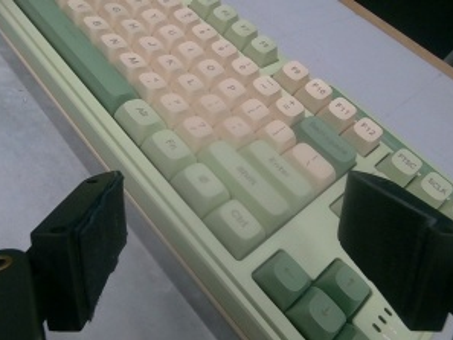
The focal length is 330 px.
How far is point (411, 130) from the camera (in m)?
0.275
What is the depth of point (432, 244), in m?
0.068
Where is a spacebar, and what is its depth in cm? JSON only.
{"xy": [106, 81], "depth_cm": 16.9}
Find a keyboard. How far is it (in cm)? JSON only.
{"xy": [235, 141], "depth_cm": 16.6}
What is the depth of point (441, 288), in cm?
7.0
